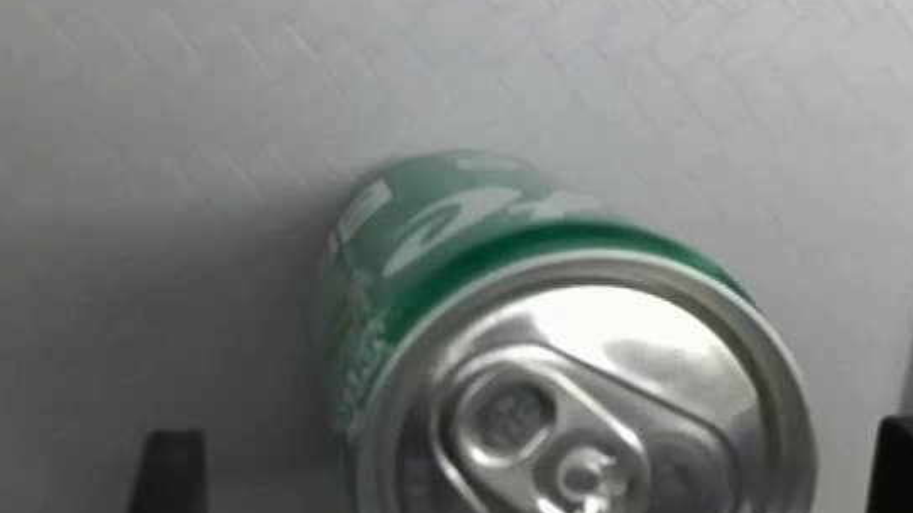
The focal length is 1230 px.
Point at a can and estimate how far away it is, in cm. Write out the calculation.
Location: (562, 375)
Edges: (338, 440), (798, 375)
Apparent size = sqrt((798 - 338)**2 + (440 - 375)**2) = 465 px
True size ~ 5.4 cm
Depth = focal length * true size / apparent size = 1230 * 5.4 / 465 = 14.3 cm
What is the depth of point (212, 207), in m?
0.237
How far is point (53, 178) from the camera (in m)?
0.234
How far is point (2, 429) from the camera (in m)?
0.246
